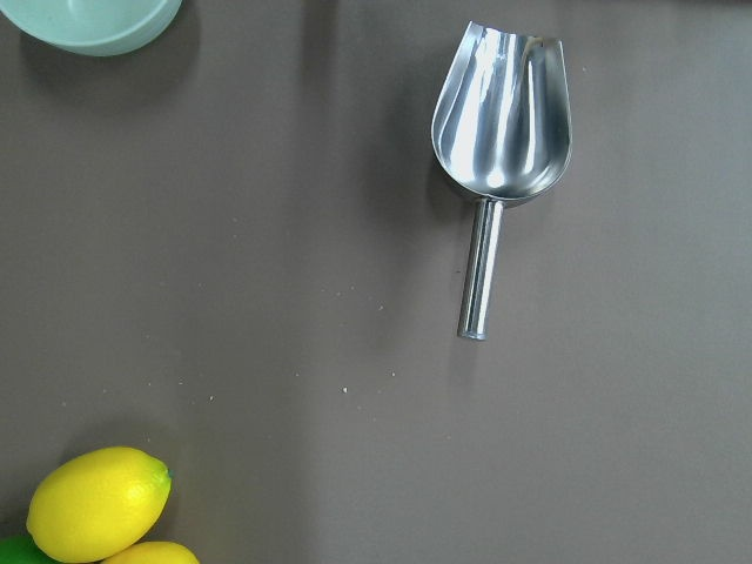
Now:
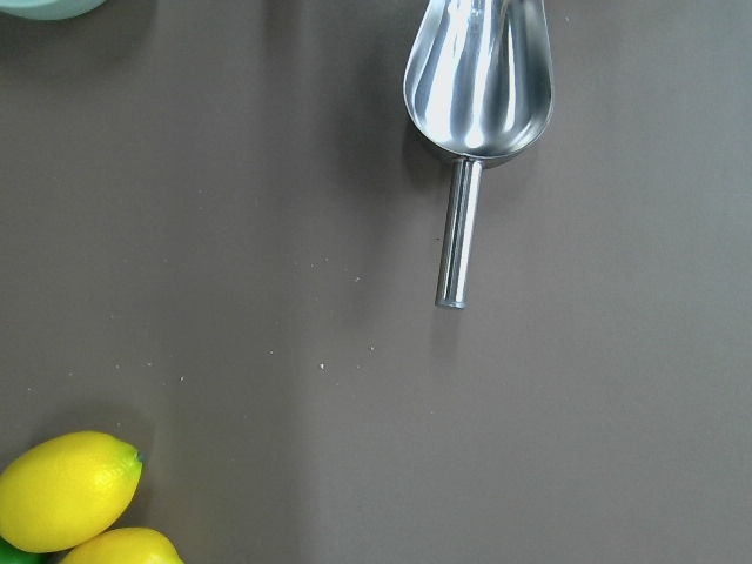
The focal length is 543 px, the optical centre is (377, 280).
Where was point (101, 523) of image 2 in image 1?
[132, 536]
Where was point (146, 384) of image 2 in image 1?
[176, 403]
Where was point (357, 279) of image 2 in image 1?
[381, 307]
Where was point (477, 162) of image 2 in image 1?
[499, 203]
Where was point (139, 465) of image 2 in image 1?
[169, 481]
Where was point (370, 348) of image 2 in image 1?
[391, 374]
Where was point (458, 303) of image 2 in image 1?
[479, 335]
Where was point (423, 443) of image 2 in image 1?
[439, 467]
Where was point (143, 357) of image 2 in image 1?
[175, 377]
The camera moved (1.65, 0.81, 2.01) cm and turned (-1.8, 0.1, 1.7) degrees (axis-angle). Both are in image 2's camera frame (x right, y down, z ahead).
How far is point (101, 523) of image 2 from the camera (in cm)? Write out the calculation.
In image 1: (132, 536)
Lens distortion: small
With the camera's turn undone = (132, 536) rotated by (1.8, -0.1, -1.7) degrees = (142, 523)
Parallax in x = 142 − 101 = 41 px
Pixels from centre = 142 − 377 = -235 px
Depth = (focal length × move right − pixels from centre × move ahead) ÷ parallax = (543 × 1.65 − (-235) × 2.01) ÷ 41 = (895.95 − (-472.35)) ÷ 41 = 1368.3 ÷ 41 = 33.4 cm
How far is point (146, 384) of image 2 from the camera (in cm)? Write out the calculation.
In image 1: (176, 403)
Lens distortion: small
With the camera's turn undone = (176, 403) rotated by (1.8, -0.1, -1.7) degrees = (180, 391)
Parallax in x = 180 − 146 = 34 px
Pixels from centre = 180 − 377 = -197 px
Depth = (focal length × move right − pixels from centre × move ahead) ÷ parallax = (543 × 1.65 − (-197) × 2.01) ÷ 34 = (895.95 − (-395.97)) ÷ 34 = 1291.92 ÷ 34 = 38.0 cm
